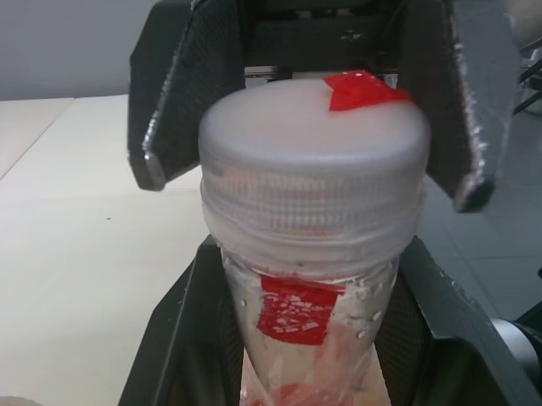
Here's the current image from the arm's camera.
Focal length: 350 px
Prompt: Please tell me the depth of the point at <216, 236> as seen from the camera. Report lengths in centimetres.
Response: Estimated at 5.9 cm.

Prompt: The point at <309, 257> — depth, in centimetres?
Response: Roughly 5.2 cm.

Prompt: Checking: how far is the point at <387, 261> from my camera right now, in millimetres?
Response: Estimated at 56 mm.

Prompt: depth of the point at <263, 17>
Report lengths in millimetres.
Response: 82 mm or so.

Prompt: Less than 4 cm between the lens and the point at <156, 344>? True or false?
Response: False.

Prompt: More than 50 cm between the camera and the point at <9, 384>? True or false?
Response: False.

